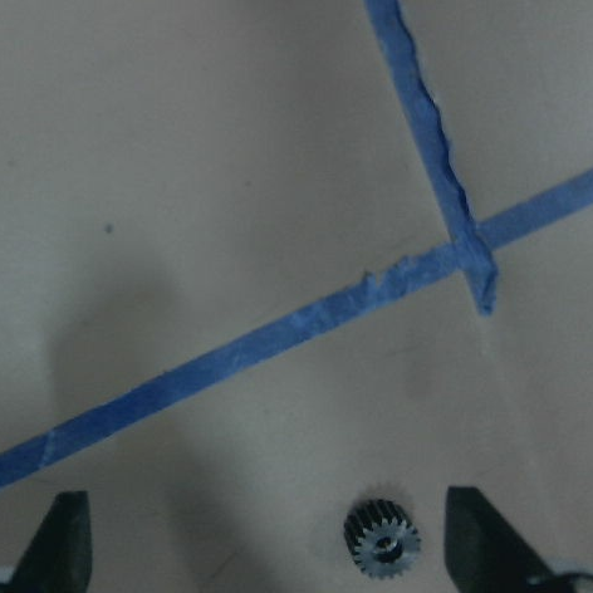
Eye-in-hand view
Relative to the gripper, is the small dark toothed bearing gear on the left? no
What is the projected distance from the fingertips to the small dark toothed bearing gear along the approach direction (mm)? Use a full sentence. The remaining forward travel before the fingers are even with the small dark toothed bearing gear is 20 millimeters.
